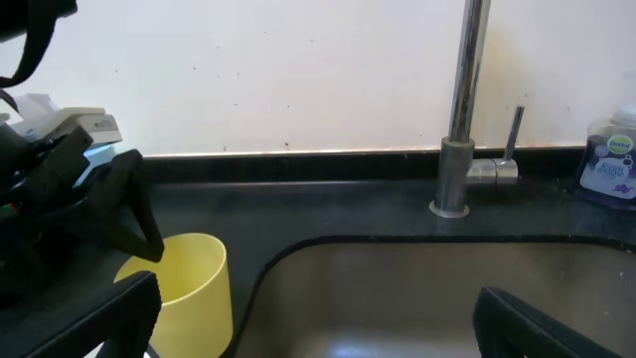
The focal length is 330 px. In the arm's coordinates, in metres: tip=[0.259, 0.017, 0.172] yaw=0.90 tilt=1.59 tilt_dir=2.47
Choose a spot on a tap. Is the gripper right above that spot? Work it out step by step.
Tap: pixel (465, 109)
Where the gripper would land: below the picture
Offset right in the picture ≈ 0.160 m
Offset up in the picture ≈ 0.298 m
Picture right, in the arm's axes = (cos(yaw), sin(yaw)) = (cos(0.90), sin(0.90)) = (0.622, 0.783)
Picture up, in the arm's axes = (-sin(yaw), cos(yaw)) = (-0.783, 0.622)
Move = offset right × picture right + offset up × picture up = 0.160 × (0.622, 0.783) + 0.298 × (-0.783, 0.622) = (-0.134, 0.311) m
Target = tip + move = (0.259, 0.017) + (-0.134, 0.311) = (0.125, 0.328) m
Length of the move = √((-0.134)² + 0.311²) = 0.339 m
Lined up (within 0.02 m)? 0.339 ≥ 0.02, so no
